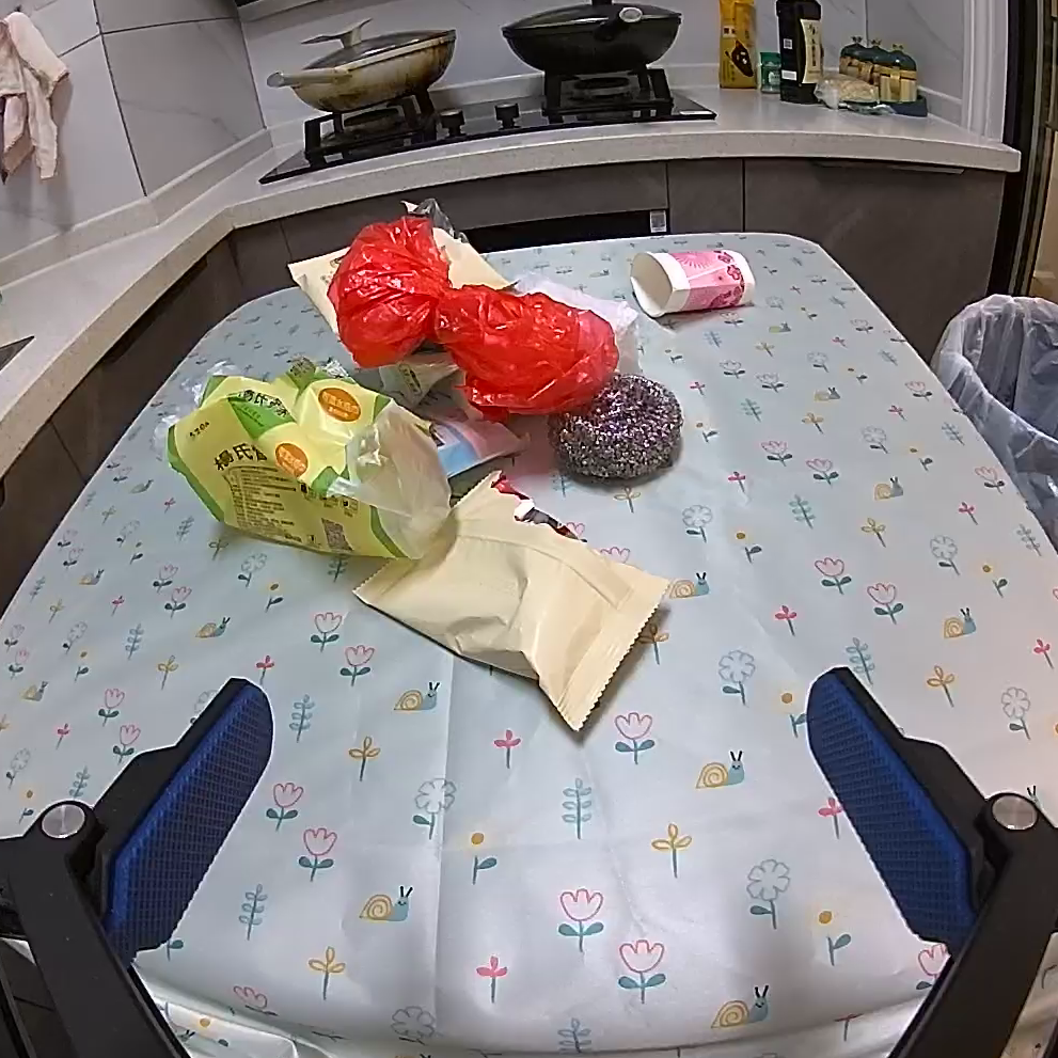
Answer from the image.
Q1. Could you estimate how far the cream foil snack wrapper near x=510, y=594 is from the camera? No need to be exact.
A1. 280 millimeters

Q2. The pink paper cup near x=689, y=281 or the red plastic bag near x=392, y=275: which one is farther away from the camera?
A2. The pink paper cup

Q3. Would you mind estimating how wide the red plastic bag near x=392, y=275 is? No need to be exact.
A3. 66 millimeters

